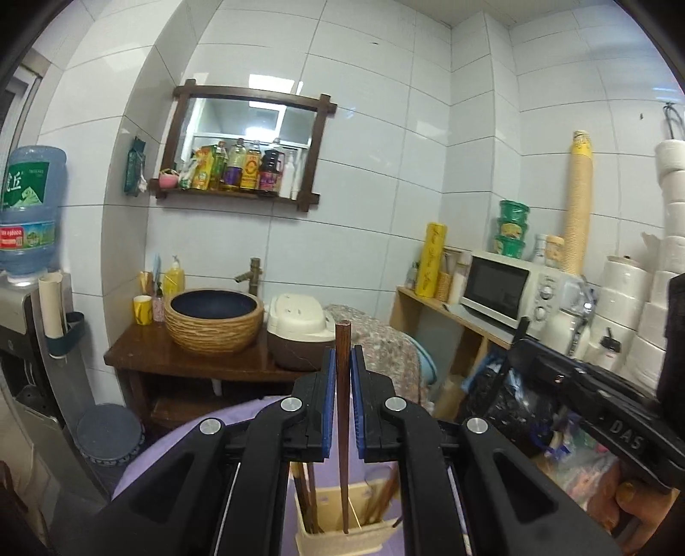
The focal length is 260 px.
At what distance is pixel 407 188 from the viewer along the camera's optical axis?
4.208 ft

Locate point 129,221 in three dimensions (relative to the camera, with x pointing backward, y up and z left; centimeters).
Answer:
(-74.0, 25.4, 82.2)

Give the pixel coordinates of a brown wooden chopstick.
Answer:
(343, 411)

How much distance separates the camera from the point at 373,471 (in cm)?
27.0

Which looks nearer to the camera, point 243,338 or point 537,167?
point 243,338

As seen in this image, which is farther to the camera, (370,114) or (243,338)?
(370,114)

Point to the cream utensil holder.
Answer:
(343, 541)

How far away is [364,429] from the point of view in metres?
0.070

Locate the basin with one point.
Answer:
(214, 319)

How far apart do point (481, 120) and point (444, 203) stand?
0.530 meters

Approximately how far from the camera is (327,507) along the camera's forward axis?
0.265 m

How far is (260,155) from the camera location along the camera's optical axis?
0.943 m

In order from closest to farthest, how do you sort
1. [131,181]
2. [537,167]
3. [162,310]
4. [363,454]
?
[363,454], [131,181], [162,310], [537,167]

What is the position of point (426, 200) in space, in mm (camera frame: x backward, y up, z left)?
(-1336, 473, -455)

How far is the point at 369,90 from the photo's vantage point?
1076 millimetres

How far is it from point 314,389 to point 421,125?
60.09 inches

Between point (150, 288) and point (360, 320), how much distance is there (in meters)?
0.931

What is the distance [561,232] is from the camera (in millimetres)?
867

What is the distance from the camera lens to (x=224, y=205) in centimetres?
102.3

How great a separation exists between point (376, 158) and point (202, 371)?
118.9cm
